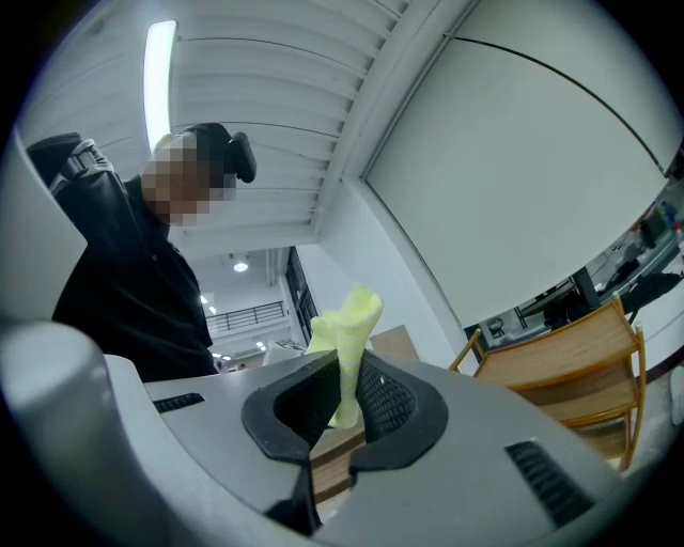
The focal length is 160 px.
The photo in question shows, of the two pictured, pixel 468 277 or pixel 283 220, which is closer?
pixel 468 277

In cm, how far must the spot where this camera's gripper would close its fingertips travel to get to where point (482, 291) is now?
119.1

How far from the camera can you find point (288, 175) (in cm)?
160.3

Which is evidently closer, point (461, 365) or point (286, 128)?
point (461, 365)

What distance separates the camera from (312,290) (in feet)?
10.229

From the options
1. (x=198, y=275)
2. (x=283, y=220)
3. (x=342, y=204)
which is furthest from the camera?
(x=198, y=275)

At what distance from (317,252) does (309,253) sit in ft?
1.380

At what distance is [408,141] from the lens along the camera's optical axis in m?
1.121

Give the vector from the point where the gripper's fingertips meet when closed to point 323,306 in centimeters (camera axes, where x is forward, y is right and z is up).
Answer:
(267.9, -44.4, -55.7)

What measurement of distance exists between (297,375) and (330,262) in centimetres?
219.4

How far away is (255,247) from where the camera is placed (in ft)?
6.413

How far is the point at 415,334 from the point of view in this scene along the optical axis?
1.193 m

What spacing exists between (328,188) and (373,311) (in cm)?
199.4

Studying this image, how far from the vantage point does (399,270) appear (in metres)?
1.245

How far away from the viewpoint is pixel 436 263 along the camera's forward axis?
117.0cm

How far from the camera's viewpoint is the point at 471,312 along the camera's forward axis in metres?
0.966

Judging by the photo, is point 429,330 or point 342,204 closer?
point 429,330

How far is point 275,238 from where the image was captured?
2.066 m

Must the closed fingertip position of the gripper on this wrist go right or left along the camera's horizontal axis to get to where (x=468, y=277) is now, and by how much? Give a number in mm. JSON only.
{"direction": "right", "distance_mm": 831}

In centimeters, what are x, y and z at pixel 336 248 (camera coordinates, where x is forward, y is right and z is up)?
(204.9, -16.4, 29.6)

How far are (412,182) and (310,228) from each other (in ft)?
5.356

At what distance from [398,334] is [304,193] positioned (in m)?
1.949

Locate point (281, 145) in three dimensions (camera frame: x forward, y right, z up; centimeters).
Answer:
(128.4, -66.1, 123.4)

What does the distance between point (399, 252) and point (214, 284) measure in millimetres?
6064

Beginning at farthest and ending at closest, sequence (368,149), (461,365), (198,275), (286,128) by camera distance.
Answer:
(198,275) → (368,149) → (286,128) → (461,365)

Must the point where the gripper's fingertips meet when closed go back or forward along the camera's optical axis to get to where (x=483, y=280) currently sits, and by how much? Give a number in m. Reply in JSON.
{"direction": "forward", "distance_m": 0.772}

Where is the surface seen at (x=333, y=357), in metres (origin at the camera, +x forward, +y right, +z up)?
(0.095, -0.009, -0.054)
